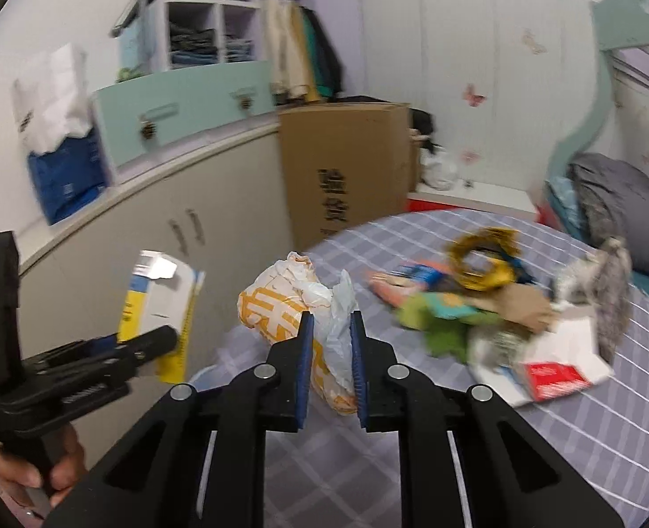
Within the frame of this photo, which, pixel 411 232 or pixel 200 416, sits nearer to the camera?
pixel 200 416

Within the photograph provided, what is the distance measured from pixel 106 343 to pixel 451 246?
292 millimetres

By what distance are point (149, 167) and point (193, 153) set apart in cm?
15.1

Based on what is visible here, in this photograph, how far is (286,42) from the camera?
2.810 feet

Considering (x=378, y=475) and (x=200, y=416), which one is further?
(x=378, y=475)

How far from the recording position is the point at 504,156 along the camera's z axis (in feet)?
3.821

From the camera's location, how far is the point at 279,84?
0.948 m

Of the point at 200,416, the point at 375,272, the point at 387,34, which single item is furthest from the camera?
the point at 387,34

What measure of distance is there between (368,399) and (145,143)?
0.847m

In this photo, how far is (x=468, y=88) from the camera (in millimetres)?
1051

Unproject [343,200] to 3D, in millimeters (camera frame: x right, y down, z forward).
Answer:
(71, -237, 1003)

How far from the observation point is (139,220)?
58.1 centimetres

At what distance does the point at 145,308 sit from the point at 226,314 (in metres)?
0.863

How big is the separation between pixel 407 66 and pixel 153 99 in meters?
1.235

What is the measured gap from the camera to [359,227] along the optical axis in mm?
387

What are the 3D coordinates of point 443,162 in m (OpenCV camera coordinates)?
(0.587, -0.500, 1.194)

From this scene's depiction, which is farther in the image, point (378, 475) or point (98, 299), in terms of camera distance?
point (98, 299)

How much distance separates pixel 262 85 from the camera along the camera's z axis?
914 millimetres

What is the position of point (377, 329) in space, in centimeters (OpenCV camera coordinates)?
(4.8, 5.9, 23.9)

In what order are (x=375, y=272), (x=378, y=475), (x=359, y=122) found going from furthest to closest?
(x=359, y=122) > (x=375, y=272) > (x=378, y=475)

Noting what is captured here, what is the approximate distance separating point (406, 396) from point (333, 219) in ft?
3.379

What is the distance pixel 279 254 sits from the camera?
1.195 m

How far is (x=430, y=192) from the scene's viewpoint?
1210 mm
